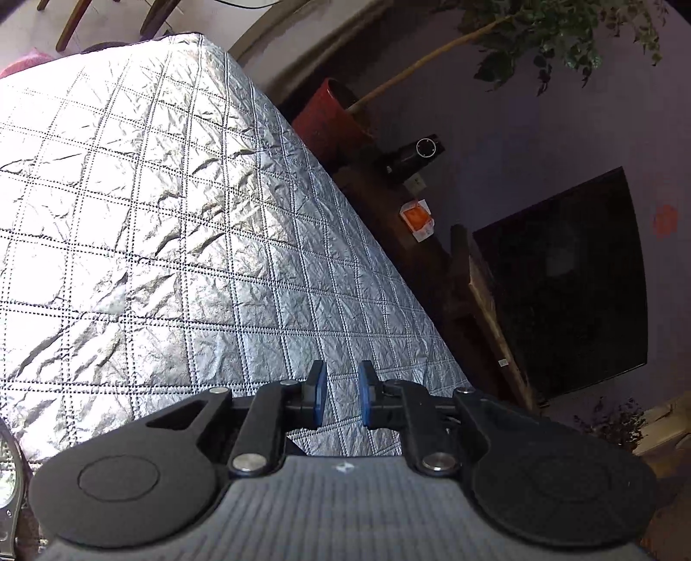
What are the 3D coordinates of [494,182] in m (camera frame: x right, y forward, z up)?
(0.616, 1.154, 0.450)

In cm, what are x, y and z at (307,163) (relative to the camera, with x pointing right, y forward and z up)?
(-5.5, 46.8, 20.1)

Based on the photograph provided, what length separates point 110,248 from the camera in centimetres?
19.8

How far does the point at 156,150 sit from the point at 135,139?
0.03 m

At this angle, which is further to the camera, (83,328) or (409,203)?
(409,203)

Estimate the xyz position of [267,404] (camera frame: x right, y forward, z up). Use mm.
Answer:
(-21, 84, -31)

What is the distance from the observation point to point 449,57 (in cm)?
90.7

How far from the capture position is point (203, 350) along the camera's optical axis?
23.8 cm

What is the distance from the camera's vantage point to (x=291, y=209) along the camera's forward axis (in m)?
0.40

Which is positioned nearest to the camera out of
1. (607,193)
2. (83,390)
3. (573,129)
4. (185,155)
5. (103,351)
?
(83,390)

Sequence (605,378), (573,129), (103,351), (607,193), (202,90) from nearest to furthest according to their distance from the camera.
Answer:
1. (103,351)
2. (202,90)
3. (607,193)
4. (573,129)
5. (605,378)

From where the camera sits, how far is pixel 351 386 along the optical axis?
365 mm

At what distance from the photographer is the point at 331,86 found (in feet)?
2.81

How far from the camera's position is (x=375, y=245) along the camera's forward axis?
544 millimetres

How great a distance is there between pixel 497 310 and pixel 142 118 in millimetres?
1275

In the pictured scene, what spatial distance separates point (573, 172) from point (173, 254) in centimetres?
137.6

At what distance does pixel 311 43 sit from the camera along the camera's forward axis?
0.74 m

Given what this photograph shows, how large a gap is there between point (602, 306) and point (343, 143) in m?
1.19

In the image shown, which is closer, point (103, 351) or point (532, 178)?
point (103, 351)

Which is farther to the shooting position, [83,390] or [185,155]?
[185,155]

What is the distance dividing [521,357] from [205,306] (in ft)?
4.69

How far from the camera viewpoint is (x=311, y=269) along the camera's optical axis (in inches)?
15.17
